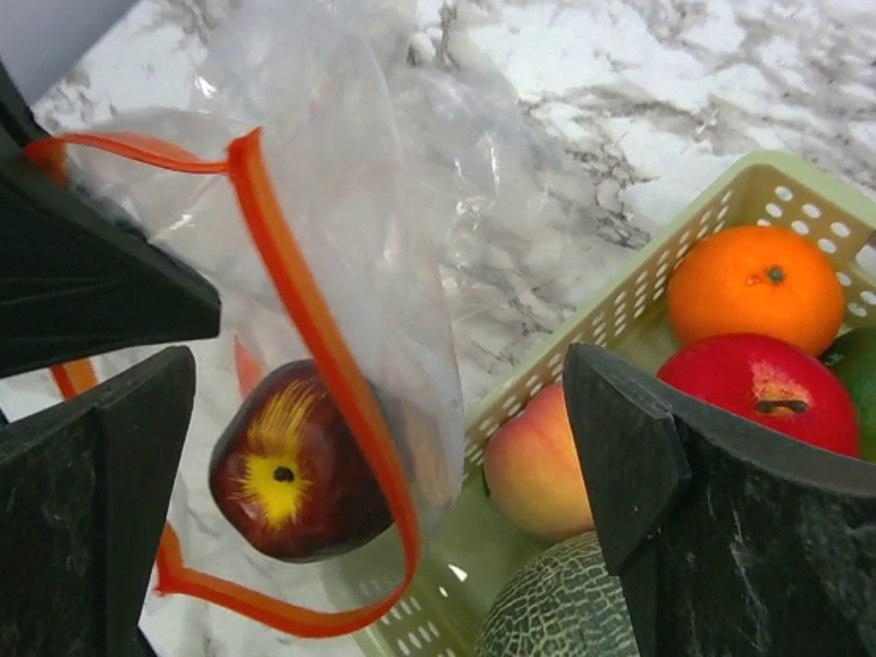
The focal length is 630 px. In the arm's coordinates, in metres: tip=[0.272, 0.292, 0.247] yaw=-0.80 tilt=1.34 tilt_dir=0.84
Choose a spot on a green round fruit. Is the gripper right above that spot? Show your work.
Green round fruit: pixel (559, 605)
Spot straight below the gripper: (488, 469)
Offset right in the picture ~ 0.031 m
Offset up in the picture ~ -0.058 m
Picture right, in the arm's axes = (cos(yaw), sin(yaw)) = (cos(-0.80), sin(-0.80)) = (0.697, -0.717)
Picture up, in the arm's axes = (-sin(yaw), cos(yaw)) = (0.717, 0.697)
Move = offset right * picture right + offset up * picture up = 0.031 * (0.697, -0.717) + (-0.058) * (0.717, 0.697) = (-0.020, -0.063) m
Goal = tip + move = (0.272, 0.292) + (-0.020, -0.063) = (0.252, 0.229) m
Length of the move = sqrt((-0.020)**2 + (-0.063)**2) = 0.066 m
Lined up (within 0.02 m)? 0.066 >= 0.02, so no
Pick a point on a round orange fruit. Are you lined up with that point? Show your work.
Round orange fruit: pixel (754, 277)
Spot straight below the gripper: (488, 469)
Offset right in the picture ~ 0.130 m
Offset up in the picture ~ 0.074 m
Picture right, in the arm's axes = (cos(yaw), sin(yaw)) = (cos(-0.80), sin(-0.80)) = (0.697, -0.717)
Picture up, in the arm's axes = (-sin(yaw), cos(yaw)) = (0.717, 0.697)
Move = offset right * picture right + offset up * picture up = 0.130 * (0.697, -0.717) + 0.074 * (0.717, 0.697) = (0.144, -0.042) m
Goal = tip + move = (0.272, 0.292) + (0.144, -0.042) = (0.416, 0.250) m
Length of the move = sqrt(0.144**2 + (-0.042)**2) = 0.150 m
Lined up (within 0.02 m)? 0.150 >= 0.02, so no
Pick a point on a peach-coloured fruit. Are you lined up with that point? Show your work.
Peach-coloured fruit: pixel (536, 486)
Spot straight below the gripper: (488, 469)
Offset right in the picture ~ 0.023 m
Offset up in the picture ~ -0.010 m
Picture right, in the arm's axes = (cos(yaw), sin(yaw)) = (cos(-0.80), sin(-0.80)) = (0.697, -0.717)
Picture up, in the arm's axes = (-sin(yaw), cos(yaw)) = (0.717, 0.697)
Move = offset right * picture right + offset up * picture up = 0.023 * (0.697, -0.717) + (-0.010) * (0.717, 0.697) = (0.009, -0.023) m
Goal = tip + move = (0.272, 0.292) + (0.009, -0.023) = (0.281, 0.269) m
Length of the move = sqrt(0.009**2 + (-0.023)**2) = 0.025 m
Lined up (within 0.02 m)? 0.025 >= 0.02, so no
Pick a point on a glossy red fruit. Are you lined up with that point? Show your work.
Glossy red fruit: pixel (754, 375)
Spot straight below the gripper: (488, 469)
Offset right in the picture ~ 0.113 m
Offset up in the picture ~ 0.021 m
Picture right, in the arm's axes = (cos(yaw), sin(yaw)) = (cos(-0.80), sin(-0.80)) = (0.697, -0.717)
Picture up, in the arm's axes = (-sin(yaw), cos(yaw)) = (0.717, 0.697)
Move = offset right * picture right + offset up * picture up = 0.113 * (0.697, -0.717) + 0.021 * (0.717, 0.697) = (0.094, -0.066) m
Goal = tip + move = (0.272, 0.292) + (0.094, -0.066) = (0.366, 0.226) m
Length of the move = sqrt(0.094**2 + (-0.066)**2) = 0.115 m
Lined up (within 0.02 m)? 0.115 >= 0.02, so no
